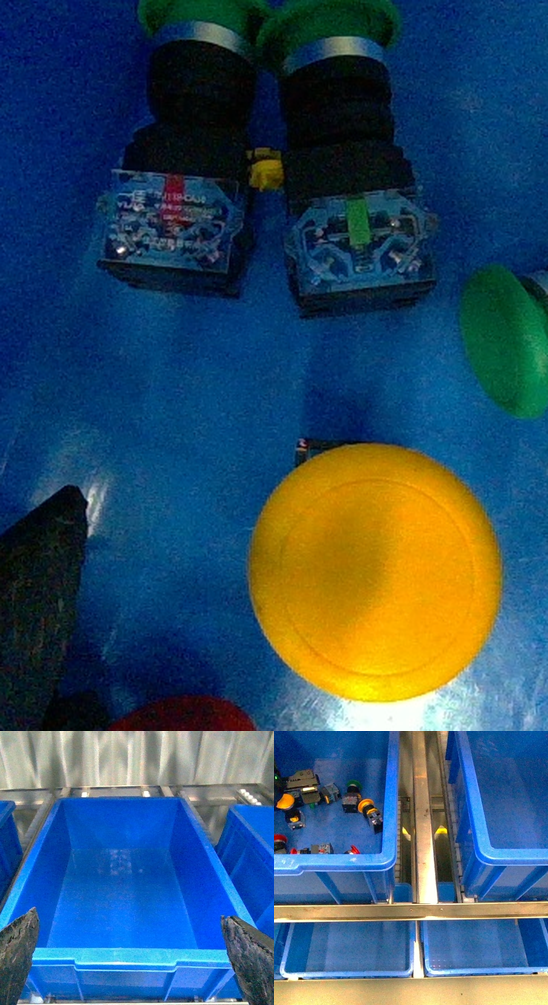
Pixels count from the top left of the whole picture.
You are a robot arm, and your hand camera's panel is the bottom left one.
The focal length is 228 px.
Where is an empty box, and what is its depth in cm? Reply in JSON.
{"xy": [126, 885], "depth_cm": 63.7}
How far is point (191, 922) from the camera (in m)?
0.517
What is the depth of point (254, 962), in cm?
7.9
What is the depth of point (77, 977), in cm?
32.5
